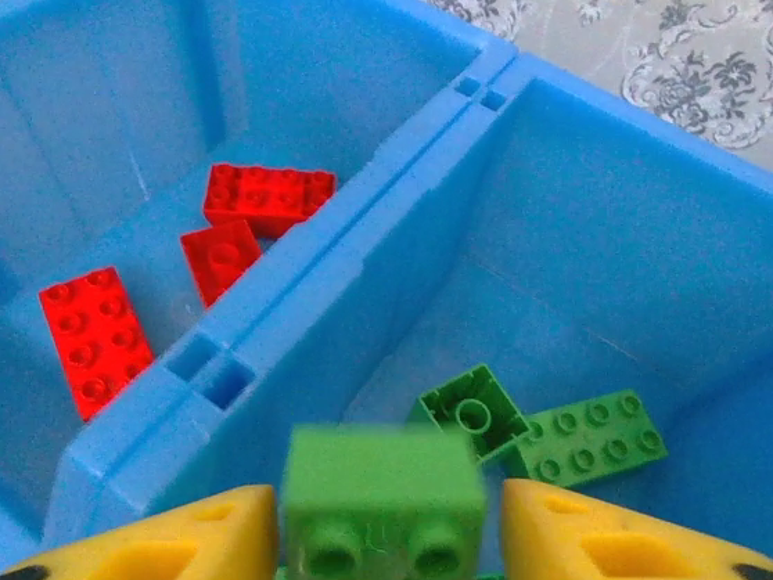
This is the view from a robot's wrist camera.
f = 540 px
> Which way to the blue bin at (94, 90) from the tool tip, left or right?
left
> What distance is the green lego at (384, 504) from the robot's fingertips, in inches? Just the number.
0.7
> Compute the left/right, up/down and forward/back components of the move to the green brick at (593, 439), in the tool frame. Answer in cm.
right 8.6, then down 7.3, then forward 10.8
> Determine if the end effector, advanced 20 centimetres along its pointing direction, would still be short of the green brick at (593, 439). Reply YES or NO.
NO
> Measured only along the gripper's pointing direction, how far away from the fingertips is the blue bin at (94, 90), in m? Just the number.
0.171
